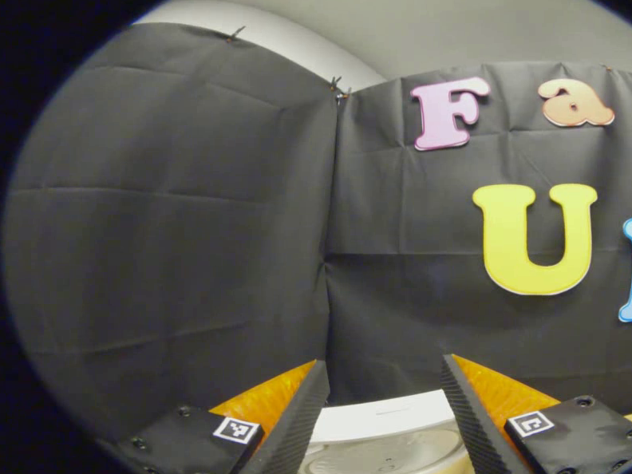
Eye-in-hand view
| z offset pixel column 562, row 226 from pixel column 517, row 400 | 346 mm |
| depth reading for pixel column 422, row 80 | 797 mm |
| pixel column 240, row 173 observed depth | 741 mm |
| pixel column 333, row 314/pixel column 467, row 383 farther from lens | Pixel column 333, row 314 |
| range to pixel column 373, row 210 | 858 mm |
